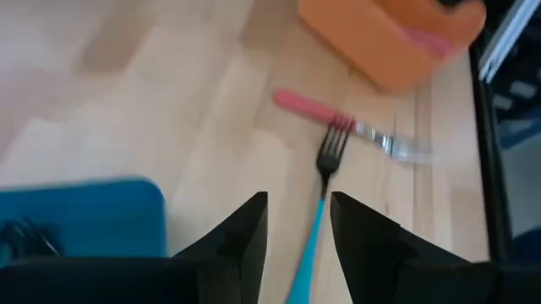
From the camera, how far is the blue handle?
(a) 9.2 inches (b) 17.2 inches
a
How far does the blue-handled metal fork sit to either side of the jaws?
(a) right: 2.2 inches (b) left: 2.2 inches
a
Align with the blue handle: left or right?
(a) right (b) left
a
